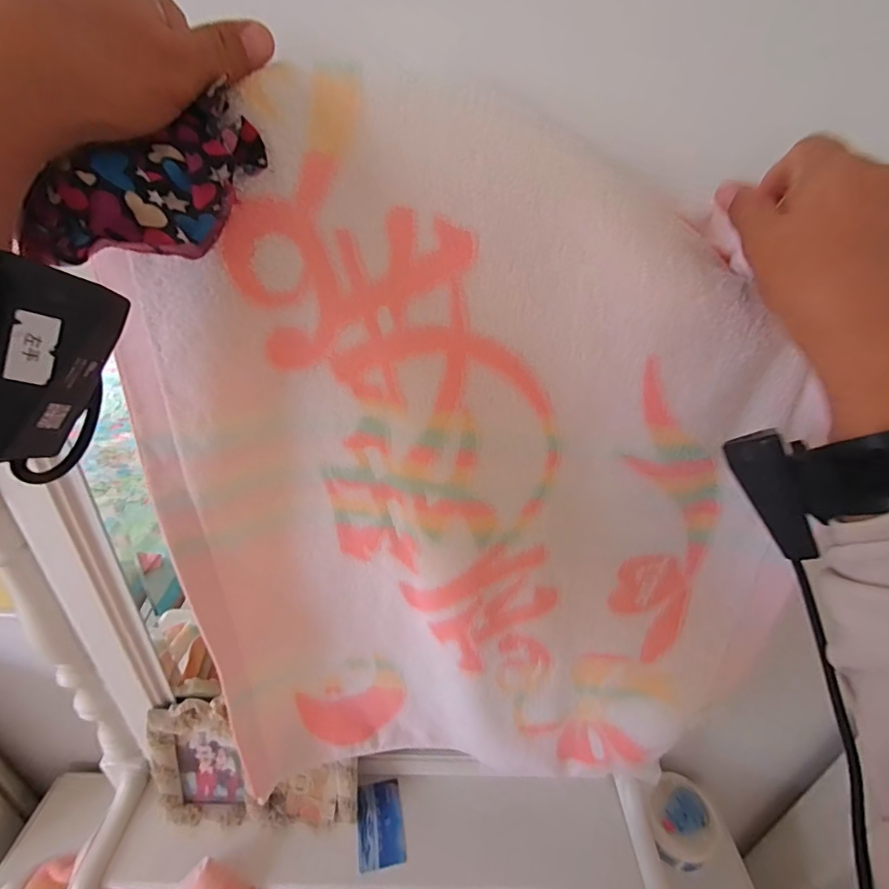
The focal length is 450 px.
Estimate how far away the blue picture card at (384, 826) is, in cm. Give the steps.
Opposite edges: (377, 781), (383, 870)
Real size ≈ 10.8 cm
Size in pixels = √((383 − 377)² + (870 − 781)²) = 89 px
Distance = focal length × real size ÷ size in pixels = 450 × 10.8 ÷ 89 = 54.6 cm
